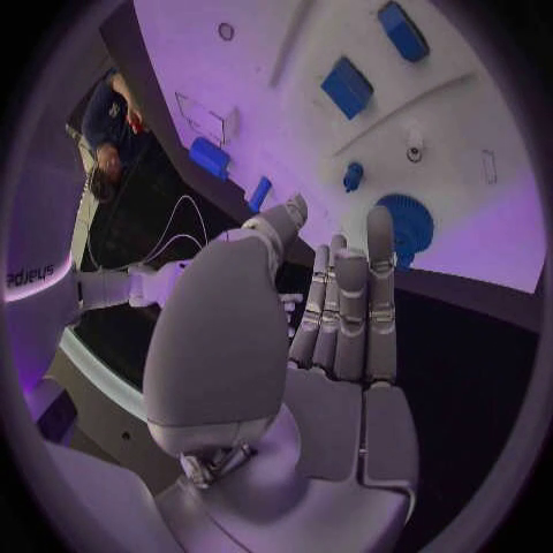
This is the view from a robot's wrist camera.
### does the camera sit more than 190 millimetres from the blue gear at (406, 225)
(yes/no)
no

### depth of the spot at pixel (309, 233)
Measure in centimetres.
Somewhere near 29.8 centimetres.

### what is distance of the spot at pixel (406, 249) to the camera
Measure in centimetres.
About 12.0 centimetres from the camera.

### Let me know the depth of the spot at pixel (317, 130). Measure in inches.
3.9 inches.

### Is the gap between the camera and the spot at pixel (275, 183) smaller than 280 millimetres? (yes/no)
yes

